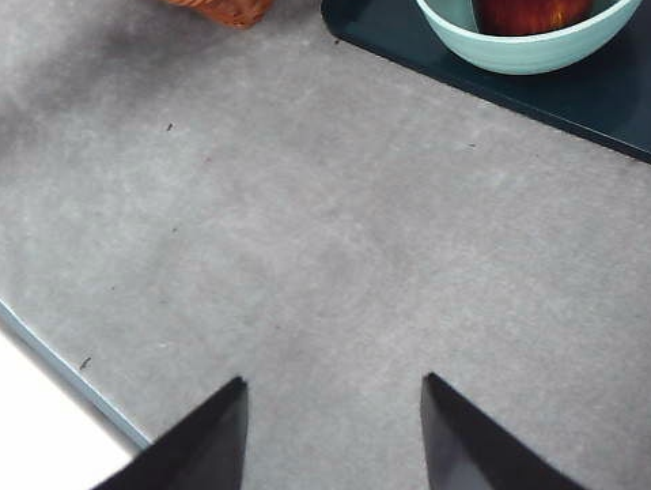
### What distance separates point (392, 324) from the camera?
12.1 in.

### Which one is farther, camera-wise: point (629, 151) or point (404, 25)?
Point (404, 25).

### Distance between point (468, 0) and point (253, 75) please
5.6 in.

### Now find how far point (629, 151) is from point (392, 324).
5.7 in.

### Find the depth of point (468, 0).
13.7 in.

